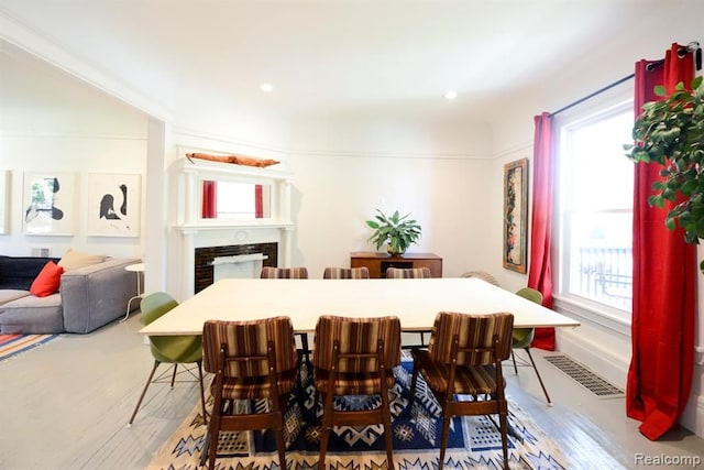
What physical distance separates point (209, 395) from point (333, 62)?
3.01m

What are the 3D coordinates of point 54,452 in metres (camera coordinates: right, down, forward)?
(-1.70, 1.24, 1.60)

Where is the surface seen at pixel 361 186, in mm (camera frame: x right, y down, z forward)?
(142, -735, 4262)

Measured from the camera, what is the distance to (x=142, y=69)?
2.62 meters

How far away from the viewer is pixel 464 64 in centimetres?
261

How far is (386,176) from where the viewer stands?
168 inches

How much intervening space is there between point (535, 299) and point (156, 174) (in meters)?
3.68

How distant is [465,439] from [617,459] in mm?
823

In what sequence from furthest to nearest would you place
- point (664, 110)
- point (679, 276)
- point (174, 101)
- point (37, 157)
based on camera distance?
point (37, 157), point (174, 101), point (679, 276), point (664, 110)

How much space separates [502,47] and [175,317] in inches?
123

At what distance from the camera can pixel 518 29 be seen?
6.92ft

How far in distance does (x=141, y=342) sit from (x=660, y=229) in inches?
179

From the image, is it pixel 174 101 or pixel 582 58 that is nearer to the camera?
pixel 582 58

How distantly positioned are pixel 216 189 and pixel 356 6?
2491 millimetres

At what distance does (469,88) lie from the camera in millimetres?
3107

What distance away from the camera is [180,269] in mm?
3062

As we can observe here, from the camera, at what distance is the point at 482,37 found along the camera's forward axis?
2.22 metres

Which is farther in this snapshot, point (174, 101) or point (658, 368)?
point (174, 101)

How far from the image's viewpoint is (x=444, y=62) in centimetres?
258

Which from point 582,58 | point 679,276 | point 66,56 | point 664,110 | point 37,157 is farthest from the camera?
point 37,157

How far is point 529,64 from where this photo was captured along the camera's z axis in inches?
103

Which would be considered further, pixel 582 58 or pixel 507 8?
pixel 582 58

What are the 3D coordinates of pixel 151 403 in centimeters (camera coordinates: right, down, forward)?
(-146, 122, 204)
